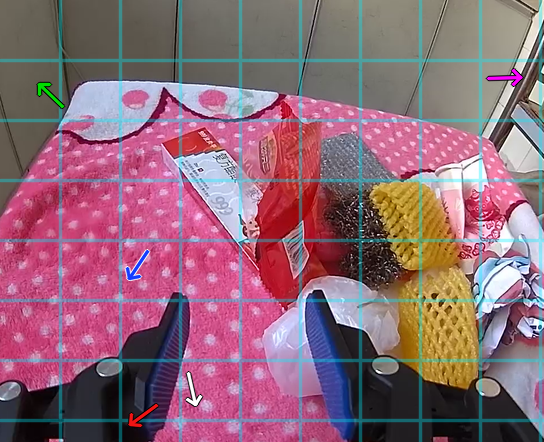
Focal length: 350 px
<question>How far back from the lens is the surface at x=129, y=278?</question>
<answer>20.1 cm</answer>
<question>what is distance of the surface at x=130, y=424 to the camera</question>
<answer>6.3 cm</answer>
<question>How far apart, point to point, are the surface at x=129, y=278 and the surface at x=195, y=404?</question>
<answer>8.7 cm</answer>
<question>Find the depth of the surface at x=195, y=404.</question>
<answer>15.9 cm</answer>
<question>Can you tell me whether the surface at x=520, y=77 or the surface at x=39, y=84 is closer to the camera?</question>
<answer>the surface at x=520, y=77</answer>
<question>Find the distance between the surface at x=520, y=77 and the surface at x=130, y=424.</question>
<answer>82.8 cm</answer>
